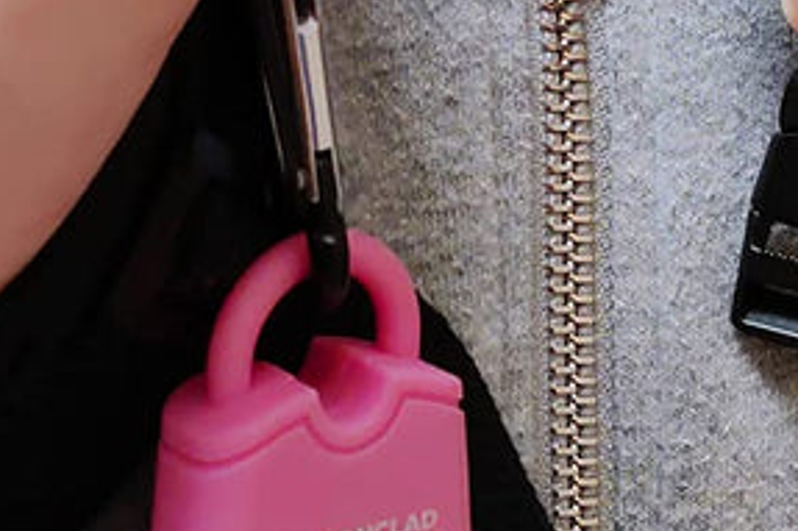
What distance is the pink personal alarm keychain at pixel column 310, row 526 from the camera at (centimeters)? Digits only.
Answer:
35.3
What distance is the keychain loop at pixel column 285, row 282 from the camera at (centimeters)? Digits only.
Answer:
35.6
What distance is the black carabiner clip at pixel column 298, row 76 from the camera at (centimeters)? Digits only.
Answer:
35.1
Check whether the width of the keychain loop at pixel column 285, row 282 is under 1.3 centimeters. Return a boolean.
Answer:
False
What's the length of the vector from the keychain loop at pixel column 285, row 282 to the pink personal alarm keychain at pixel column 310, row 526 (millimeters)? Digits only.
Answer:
29
